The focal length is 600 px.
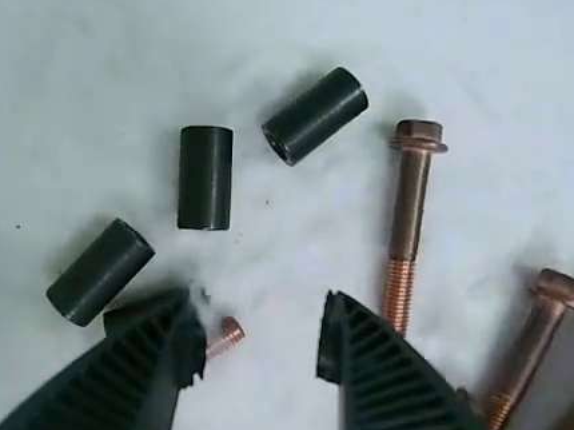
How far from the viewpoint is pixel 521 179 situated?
0.23 metres

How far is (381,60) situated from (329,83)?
0.098 ft

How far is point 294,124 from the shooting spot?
0.20m

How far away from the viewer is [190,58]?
211 mm

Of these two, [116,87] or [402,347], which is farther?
[116,87]

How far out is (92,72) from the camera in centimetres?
20.6

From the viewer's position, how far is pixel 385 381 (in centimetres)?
10.1

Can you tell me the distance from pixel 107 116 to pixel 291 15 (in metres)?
0.07

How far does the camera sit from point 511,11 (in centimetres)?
22.8

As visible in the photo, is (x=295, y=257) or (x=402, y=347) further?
(x=295, y=257)

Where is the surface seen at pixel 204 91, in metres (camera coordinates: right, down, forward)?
(-0.029, -0.044, 0.212)

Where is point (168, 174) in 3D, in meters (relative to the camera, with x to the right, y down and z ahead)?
(-0.042, -0.014, 0.209)

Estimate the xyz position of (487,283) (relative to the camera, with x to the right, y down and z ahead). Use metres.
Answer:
(0.073, 0.025, 0.225)

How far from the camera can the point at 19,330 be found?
20.1 centimetres

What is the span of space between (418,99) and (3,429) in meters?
0.18

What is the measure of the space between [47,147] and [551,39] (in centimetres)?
18.7

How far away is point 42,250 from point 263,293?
0.257 ft

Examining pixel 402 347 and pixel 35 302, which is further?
pixel 35 302

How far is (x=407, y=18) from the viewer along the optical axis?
22.2 cm

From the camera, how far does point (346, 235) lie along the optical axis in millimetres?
218

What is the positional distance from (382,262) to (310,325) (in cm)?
3.4
